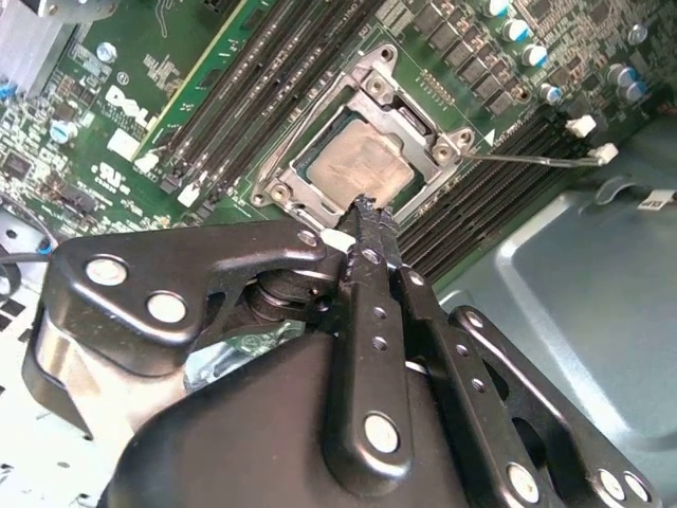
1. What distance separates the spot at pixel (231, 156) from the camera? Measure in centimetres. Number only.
20.8
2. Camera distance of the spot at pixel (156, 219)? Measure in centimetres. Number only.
22.7
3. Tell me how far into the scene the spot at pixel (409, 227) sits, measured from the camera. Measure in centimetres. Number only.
23.2
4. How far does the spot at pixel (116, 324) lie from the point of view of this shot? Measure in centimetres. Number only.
6.3
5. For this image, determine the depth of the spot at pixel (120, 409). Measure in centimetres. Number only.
6.0
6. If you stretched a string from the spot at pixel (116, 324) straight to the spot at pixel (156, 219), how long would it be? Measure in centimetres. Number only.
17.9
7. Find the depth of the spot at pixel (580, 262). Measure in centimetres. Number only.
19.7
